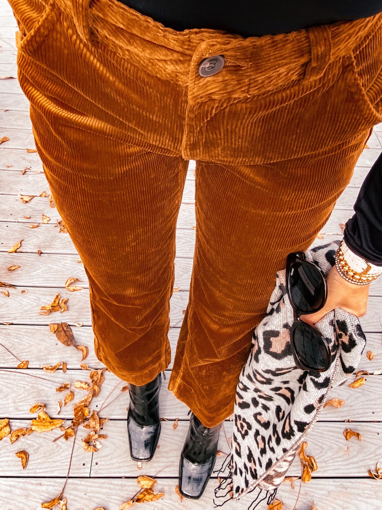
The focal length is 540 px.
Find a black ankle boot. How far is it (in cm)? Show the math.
Pixel: (143, 420)
Opposite edges: (140, 460), (147, 383)
Span in pixels = √((147 - 140)² + (460 - 383)²) = 77 px
True span ≈ 16.6 cm
Depth = focal length · true span / span in pixels = 540 · 16.6 / 77 = 116.4 cm
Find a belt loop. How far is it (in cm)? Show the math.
Pixel: (319, 51)
Opposite edges: (315, 79), (323, 25)
Span in pixels = √((323 - 315)² + (79 - 25)²) = 55 px
True span ≈ 5.2 cm
Depth = focal length · true span / span in pixels = 540 · 5.2 / 55 = 51.1 cm
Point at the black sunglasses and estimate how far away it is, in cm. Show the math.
Pixel: (304, 304)
Opposite edges: (300, 251), (313, 371)
Span in pixels = √((313 - 300)² + (371 - 251)²) = 121 px
True span ≈ 15.7 cm
Depth = focal length · true span / span in pixels = 540 · 15.7 / 121 = 70.1 cm
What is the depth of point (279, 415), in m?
0.86
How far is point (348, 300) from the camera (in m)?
0.67
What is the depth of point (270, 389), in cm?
85.1
